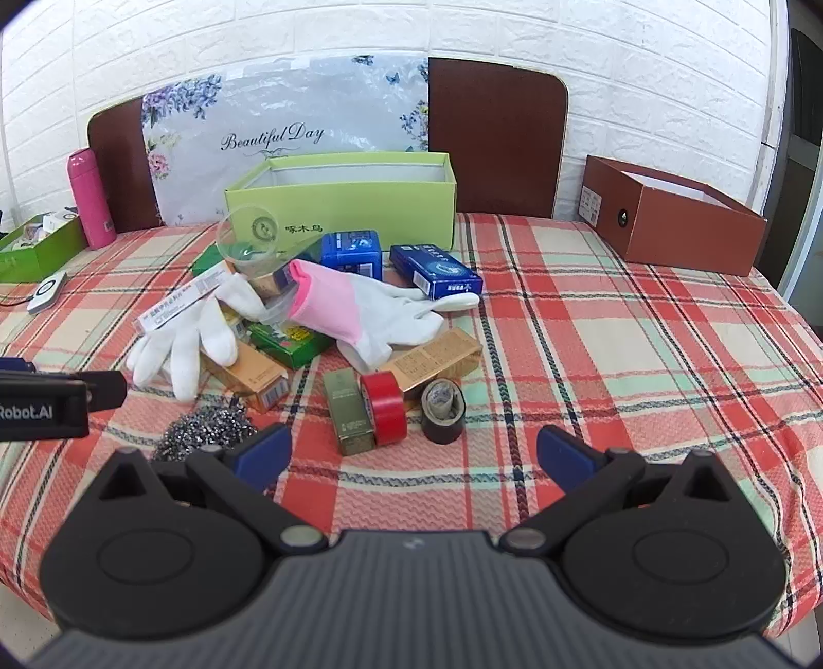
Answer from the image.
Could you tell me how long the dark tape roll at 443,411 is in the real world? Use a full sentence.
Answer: The longest visible dimension of the dark tape roll at 443,411 is 0.045 m.
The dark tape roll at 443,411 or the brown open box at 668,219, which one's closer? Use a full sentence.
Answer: Between the brown open box at 668,219 and the dark tape roll at 443,411, the lens is nearest to the dark tape roll.
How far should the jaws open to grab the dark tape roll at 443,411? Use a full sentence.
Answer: The real width of the dark tape roll at 443,411 is roughly 0.028 m.
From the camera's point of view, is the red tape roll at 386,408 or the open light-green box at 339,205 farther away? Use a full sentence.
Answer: In this photo, of the open light-green box at 339,205 and the red tape roll at 386,408, the more distant one is the open light-green box.
